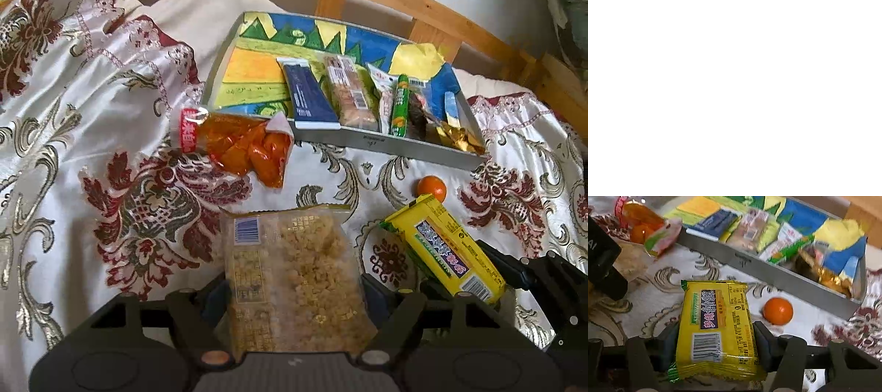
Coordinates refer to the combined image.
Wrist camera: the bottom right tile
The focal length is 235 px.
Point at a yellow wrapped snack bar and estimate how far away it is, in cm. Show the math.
Location: (717, 330)
Edge pixels: (679, 329), (753, 330)
Apparent size = √((753 - 679)² + (330 - 329)²) = 74 px
Actual size ≈ 4.2 cm
Depth = focal length × actual size / apparent size = 235 × 4.2 / 74 = 13.3 cm
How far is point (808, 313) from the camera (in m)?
0.26
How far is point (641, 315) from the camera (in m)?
0.20
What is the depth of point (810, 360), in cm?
8.4
